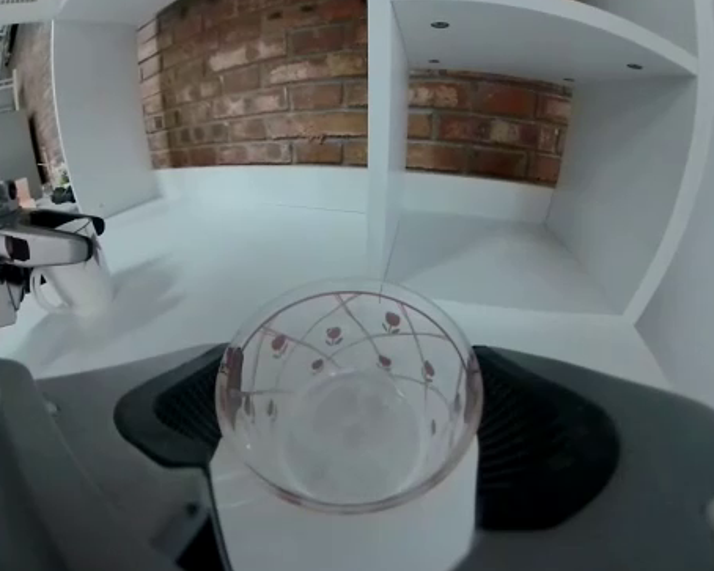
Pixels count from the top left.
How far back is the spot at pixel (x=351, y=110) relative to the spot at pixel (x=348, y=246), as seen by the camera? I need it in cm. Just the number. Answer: 5.5
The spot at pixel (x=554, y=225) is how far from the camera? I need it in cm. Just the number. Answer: 32.1
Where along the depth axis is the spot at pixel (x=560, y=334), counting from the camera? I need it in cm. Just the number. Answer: 19.0
